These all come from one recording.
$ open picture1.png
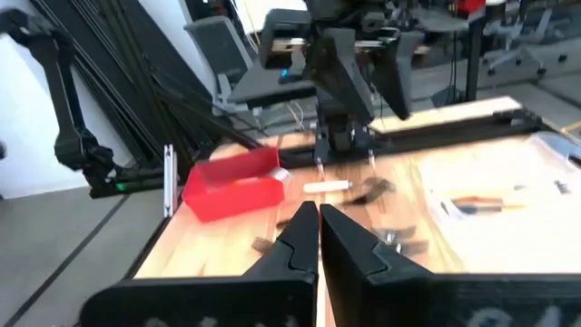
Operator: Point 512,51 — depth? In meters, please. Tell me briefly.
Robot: The distance from the camera to point 512,51 is 2.99 m.
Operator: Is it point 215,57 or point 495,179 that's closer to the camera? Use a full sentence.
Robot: In this photo, of point 215,57 and point 495,179, the one closer to the camera is point 495,179.
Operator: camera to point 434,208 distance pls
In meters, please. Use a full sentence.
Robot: The estimated depth of point 434,208 from the camera is 0.42 m.
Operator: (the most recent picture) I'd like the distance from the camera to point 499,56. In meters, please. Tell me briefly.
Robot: The image puts point 499,56 at a depth of 3.02 m.
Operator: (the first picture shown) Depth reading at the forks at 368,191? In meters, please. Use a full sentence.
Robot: The distance between the camera and the forks at 368,191 comes out to 0.53 m.
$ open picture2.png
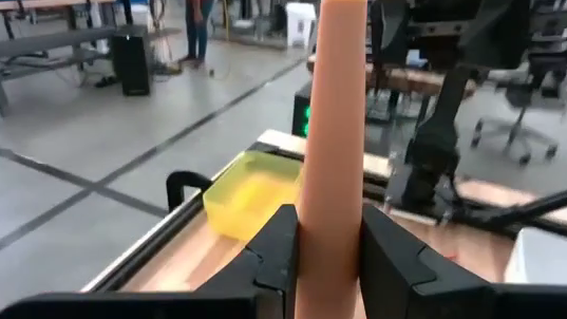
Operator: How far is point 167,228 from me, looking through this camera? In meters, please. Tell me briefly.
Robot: Point 167,228 sits 0.56 m from the camera.
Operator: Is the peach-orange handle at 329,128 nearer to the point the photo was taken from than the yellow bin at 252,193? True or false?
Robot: true
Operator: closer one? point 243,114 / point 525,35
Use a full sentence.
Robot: Point 243,114 and point 525,35 differ in depth, and the closer of them is point 525,35.
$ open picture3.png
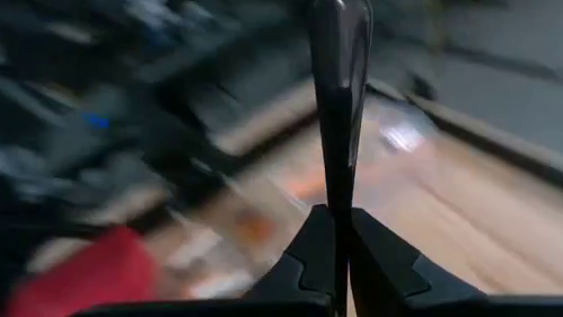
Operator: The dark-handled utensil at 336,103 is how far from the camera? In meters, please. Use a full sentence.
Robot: Looking through the camera, the dark-handled utensil at 336,103 is about 0.09 m away.
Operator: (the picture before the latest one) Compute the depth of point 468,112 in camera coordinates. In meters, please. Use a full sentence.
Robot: Judging by eye, point 468,112 is 3.45 m from the camera.
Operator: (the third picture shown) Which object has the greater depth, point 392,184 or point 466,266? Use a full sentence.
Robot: When point 392,184 and point 466,266 are compared by camera distance, the farther is point 392,184.
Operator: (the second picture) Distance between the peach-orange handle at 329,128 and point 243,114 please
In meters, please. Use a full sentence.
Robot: The estimated distance from point 243,114 to the peach-orange handle at 329,128 is 3.10 m.
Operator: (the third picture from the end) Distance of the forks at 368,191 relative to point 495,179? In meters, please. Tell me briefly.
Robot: Point 495,179 and the forks at 368,191 are 0.20 m apart.
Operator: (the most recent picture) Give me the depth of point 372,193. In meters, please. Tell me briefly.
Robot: The z-distance from the camera to point 372,193 is 0.48 m.
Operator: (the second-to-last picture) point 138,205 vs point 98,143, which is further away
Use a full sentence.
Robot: Of the pair point 138,205 and point 98,143, the one farther out is point 98,143.
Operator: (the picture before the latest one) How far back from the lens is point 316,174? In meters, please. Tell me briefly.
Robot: Measured from the camera, point 316,174 is 0.09 m away.
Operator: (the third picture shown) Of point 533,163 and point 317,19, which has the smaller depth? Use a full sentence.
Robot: Comparing how far point 533,163 and point 317,19 are from the camera, the nearer is point 317,19.
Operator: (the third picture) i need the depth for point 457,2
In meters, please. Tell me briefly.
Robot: Looking through the camera, point 457,2 is about 3.06 m away.
